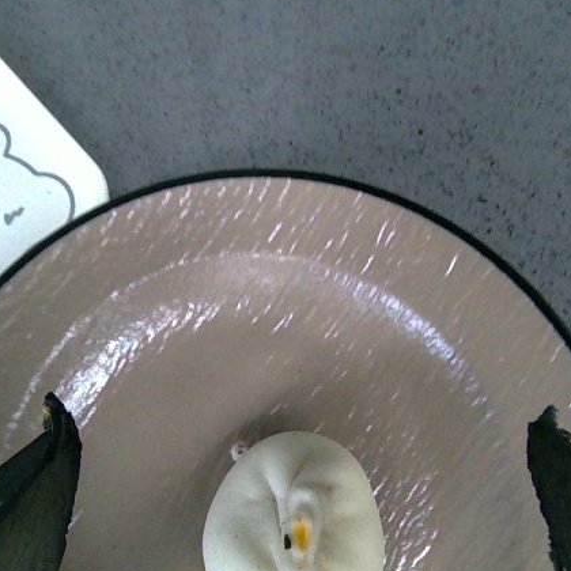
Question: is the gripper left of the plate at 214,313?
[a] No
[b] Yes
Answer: a

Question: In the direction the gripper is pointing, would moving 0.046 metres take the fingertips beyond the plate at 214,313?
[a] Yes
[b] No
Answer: b

